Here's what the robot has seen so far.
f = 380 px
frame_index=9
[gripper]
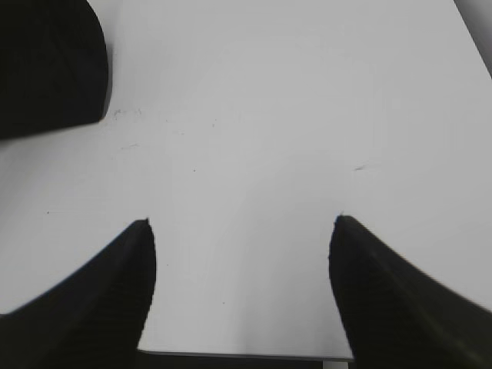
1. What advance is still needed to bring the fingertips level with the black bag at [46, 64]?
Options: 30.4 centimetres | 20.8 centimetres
30.4 centimetres
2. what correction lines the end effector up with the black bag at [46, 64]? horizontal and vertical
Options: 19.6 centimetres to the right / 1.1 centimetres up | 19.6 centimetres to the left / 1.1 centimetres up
19.6 centimetres to the left / 1.1 centimetres up
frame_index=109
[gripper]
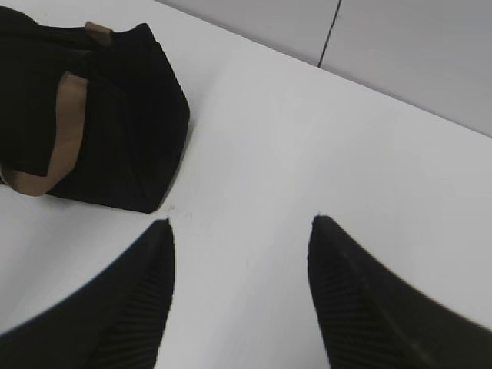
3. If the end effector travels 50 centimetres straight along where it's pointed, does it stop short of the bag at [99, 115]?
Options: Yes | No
No
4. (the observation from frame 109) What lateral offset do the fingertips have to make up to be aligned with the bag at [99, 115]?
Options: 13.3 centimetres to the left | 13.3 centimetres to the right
13.3 centimetres to the left
